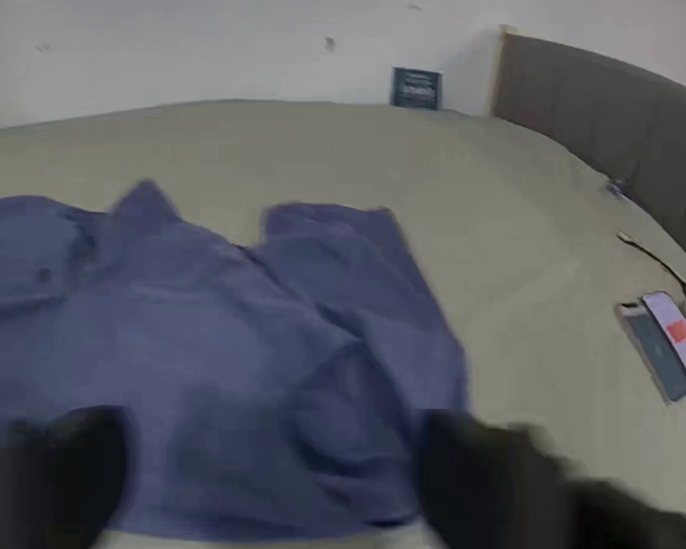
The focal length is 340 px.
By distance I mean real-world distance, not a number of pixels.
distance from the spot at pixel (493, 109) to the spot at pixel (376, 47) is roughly 49.0 cm
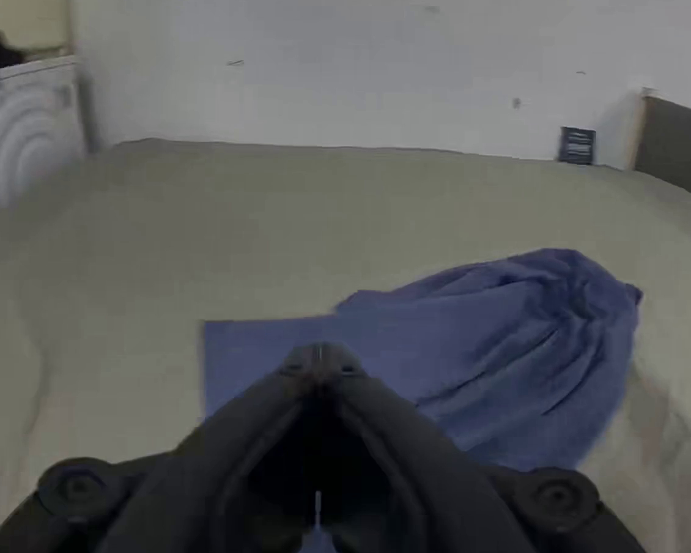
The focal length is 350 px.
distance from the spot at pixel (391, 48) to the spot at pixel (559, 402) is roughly 105.2 cm
